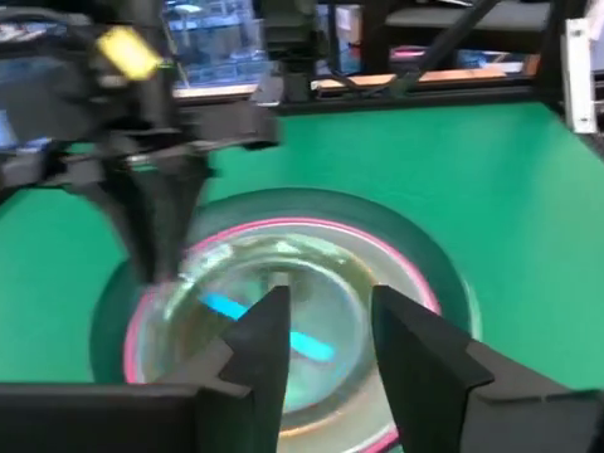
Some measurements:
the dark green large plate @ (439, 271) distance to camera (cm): 29
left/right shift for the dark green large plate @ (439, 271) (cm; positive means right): 9
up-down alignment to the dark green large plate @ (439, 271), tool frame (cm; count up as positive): -7
